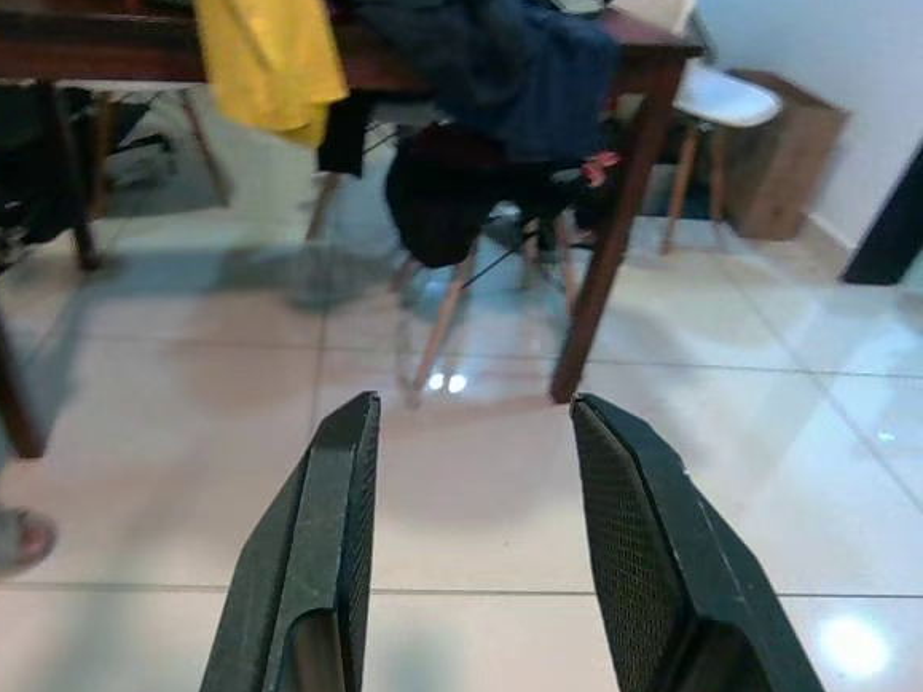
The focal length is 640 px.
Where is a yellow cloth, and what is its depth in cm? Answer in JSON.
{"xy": [262, 29], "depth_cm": 63.0}
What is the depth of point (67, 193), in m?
1.235
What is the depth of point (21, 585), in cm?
80.5
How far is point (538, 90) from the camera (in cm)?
76.3
